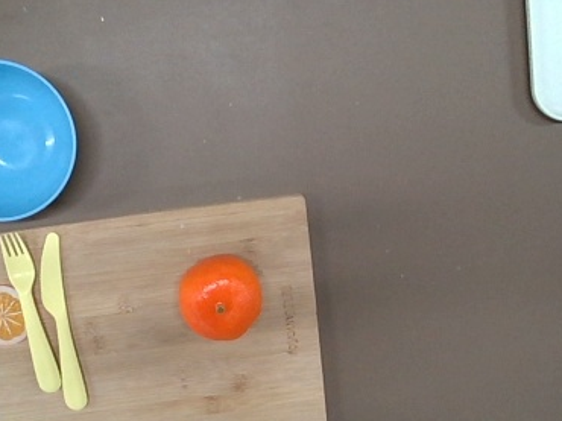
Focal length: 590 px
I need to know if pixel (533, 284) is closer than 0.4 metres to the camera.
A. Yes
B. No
B. No

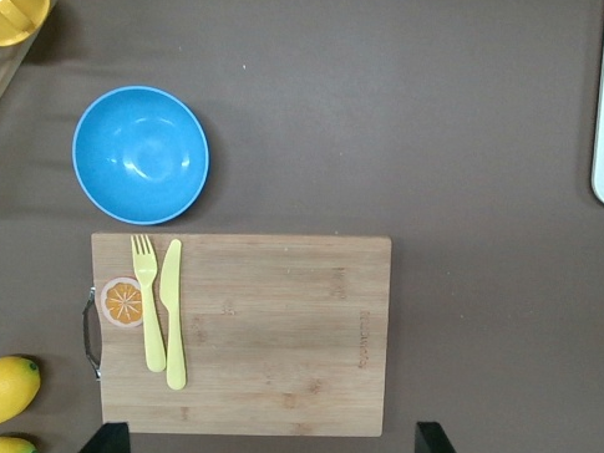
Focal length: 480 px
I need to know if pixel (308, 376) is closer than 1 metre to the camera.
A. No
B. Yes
B. Yes

